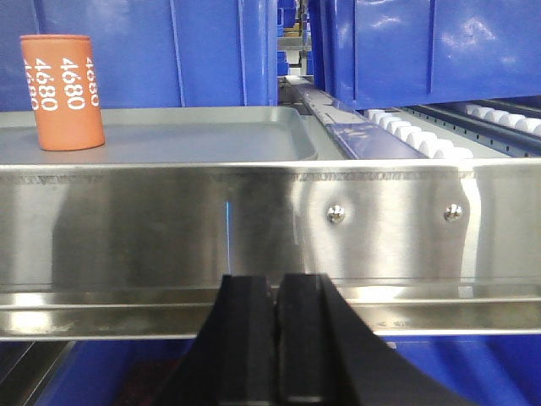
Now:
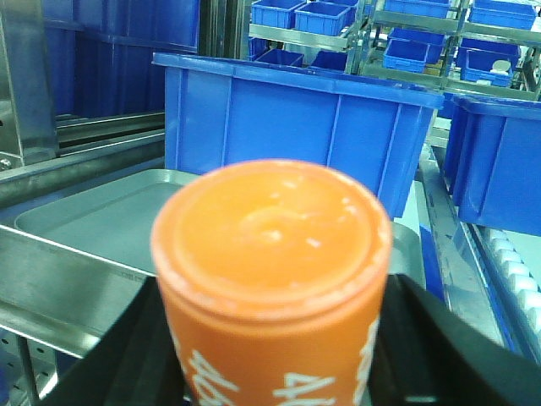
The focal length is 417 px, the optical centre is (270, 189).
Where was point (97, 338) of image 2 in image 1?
out of view
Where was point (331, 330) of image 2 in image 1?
moved
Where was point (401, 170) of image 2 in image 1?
[260, 42]
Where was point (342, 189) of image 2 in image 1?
moved
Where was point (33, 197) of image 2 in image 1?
out of view
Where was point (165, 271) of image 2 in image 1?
moved
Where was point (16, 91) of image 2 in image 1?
out of view
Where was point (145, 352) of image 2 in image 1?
on the gripper
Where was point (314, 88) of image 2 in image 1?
out of view
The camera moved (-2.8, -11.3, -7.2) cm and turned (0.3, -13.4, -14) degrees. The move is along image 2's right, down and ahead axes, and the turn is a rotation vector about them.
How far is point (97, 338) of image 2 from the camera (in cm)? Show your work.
In image 1: out of view, so can't triangulate
Depth ~ 32.4 cm
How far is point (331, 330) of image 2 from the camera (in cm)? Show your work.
In image 1: it moved, so can't triangulate
Depth ~ 7.2 cm
